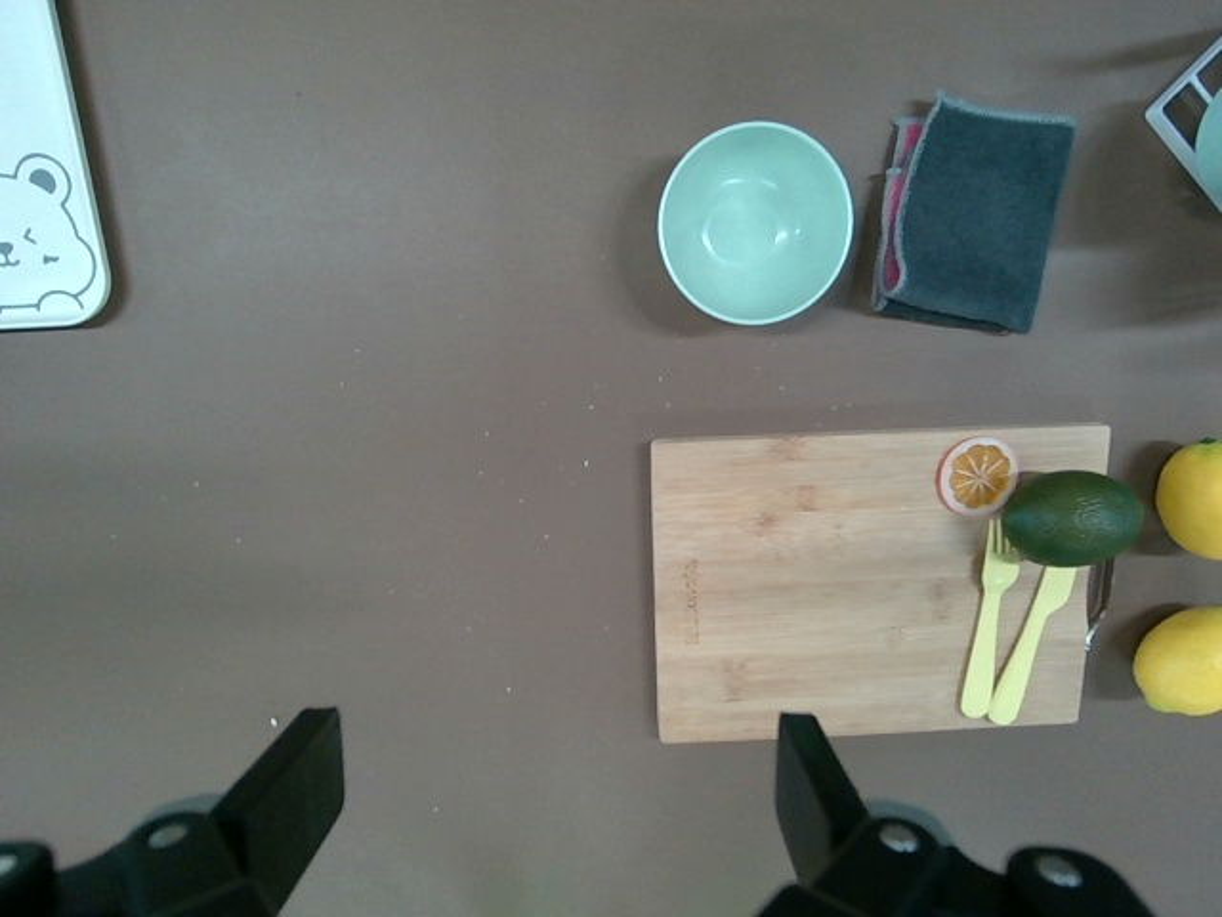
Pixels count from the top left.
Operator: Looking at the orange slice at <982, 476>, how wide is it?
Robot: 5.8 centimeters
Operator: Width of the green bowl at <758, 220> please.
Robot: 12.0 centimeters
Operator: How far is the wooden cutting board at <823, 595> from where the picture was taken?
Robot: 54.7 centimeters
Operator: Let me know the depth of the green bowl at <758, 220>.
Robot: 48.9 centimeters
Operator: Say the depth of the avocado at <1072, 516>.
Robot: 47.8 centimeters
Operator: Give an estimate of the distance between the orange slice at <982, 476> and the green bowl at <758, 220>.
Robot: 24.1 centimeters
